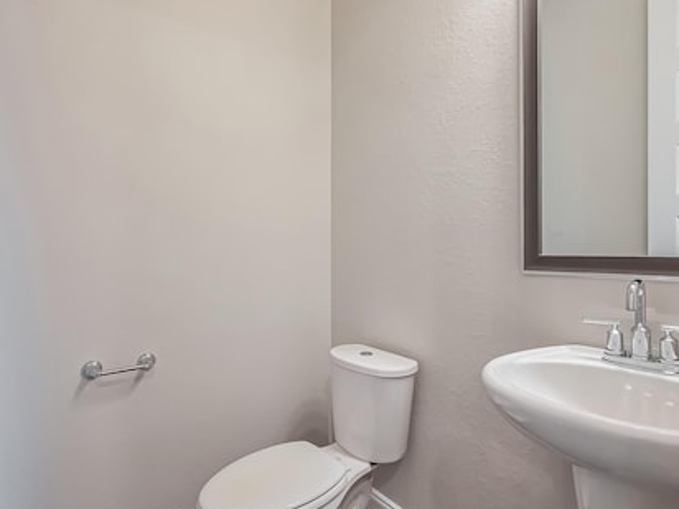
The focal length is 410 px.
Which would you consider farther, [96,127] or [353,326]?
[353,326]

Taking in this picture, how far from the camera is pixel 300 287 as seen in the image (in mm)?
1759

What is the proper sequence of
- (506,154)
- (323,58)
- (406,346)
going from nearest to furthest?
(506,154), (406,346), (323,58)

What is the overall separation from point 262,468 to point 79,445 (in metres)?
0.59

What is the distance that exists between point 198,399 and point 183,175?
32.1 inches

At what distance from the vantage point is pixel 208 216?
153 cm

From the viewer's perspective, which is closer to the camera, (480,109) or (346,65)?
(480,109)

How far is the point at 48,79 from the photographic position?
4.03 feet

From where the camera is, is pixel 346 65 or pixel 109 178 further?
pixel 346 65

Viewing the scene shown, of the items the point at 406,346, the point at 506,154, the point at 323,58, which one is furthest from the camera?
the point at 323,58

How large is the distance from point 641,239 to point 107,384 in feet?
5.18

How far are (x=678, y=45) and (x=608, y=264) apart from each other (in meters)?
0.51

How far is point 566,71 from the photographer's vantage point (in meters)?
1.10

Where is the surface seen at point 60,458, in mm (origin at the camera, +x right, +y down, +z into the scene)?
(-857, 627, 1281)

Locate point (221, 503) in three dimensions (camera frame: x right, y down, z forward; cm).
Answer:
(-31, 66, 111)

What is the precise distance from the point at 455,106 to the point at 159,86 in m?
0.99

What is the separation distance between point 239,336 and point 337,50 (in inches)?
49.9

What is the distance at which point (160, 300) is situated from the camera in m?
1.44

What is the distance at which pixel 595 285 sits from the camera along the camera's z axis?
1.01 metres

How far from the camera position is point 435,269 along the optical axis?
1376 millimetres

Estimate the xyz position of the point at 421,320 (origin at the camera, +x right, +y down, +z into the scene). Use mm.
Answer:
(284, 228, 1435)

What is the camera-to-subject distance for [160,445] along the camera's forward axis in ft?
4.78

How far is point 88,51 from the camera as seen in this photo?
4.22 feet
